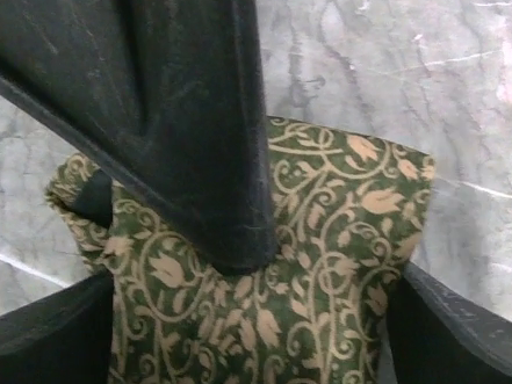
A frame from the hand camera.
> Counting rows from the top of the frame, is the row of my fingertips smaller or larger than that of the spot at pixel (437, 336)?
smaller
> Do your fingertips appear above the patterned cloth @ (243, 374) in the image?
yes
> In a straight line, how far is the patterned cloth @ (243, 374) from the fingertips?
0.050 m
